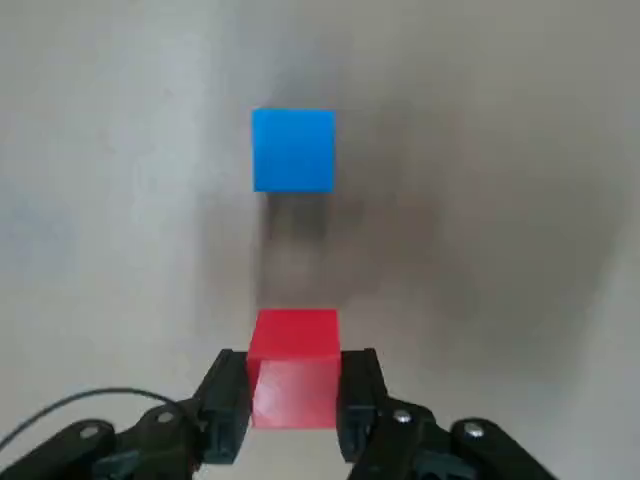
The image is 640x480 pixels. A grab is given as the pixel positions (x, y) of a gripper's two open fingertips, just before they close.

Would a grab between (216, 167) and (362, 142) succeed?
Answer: Yes

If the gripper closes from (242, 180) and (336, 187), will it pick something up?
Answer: Yes

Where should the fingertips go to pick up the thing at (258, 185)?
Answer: [[232, 150], [347, 150]]

